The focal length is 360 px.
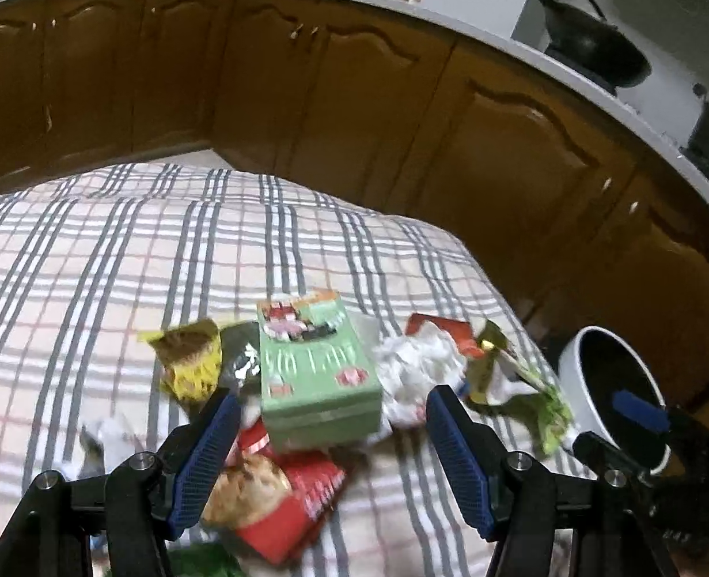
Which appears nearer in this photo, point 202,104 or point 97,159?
point 97,159

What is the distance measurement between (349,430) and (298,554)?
0.09m

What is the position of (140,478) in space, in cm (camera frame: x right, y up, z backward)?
(-4.8, -4.3, -6.1)

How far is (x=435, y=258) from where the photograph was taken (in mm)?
376

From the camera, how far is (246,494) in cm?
13.3

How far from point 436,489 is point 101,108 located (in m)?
1.36

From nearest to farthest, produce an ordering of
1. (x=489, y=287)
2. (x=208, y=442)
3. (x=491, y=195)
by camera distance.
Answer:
(x=208, y=442) < (x=489, y=287) < (x=491, y=195)

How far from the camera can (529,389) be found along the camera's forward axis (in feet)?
0.81

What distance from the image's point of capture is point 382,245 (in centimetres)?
36.1

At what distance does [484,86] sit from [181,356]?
0.74m

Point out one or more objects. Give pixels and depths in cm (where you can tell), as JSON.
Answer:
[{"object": "red snack bag", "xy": [284, 491], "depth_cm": 13.6}, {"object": "green carton", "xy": [318, 372], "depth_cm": 14.4}, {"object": "yellow snack bag", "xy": [190, 359], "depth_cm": 17.5}, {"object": "plaid tablecloth", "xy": [58, 279], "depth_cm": 20.9}, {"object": "wok", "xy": [594, 55]}]

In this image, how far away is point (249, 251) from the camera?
0.980 feet

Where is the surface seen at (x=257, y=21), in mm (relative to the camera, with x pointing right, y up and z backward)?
(-310, 915, -930)

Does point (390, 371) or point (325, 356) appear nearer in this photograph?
point (325, 356)

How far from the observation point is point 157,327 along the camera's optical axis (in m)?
0.22

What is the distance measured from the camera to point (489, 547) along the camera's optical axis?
17.9 cm

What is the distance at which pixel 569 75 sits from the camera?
1.585 ft

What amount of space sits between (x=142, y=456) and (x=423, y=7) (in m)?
0.88
